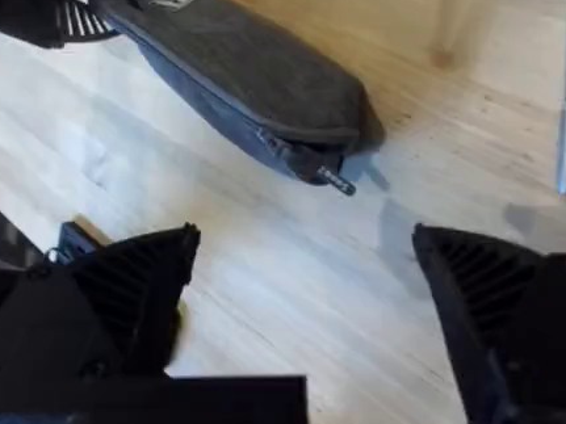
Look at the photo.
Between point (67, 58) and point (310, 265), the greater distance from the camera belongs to point (67, 58).
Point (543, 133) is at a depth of eleven inches.
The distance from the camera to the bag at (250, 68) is twelve inches.
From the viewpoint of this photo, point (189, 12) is thirteen inches away.
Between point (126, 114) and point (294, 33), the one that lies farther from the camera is point (126, 114).
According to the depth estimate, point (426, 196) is twelve inches from the camera.
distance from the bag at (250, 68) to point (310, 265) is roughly six inches
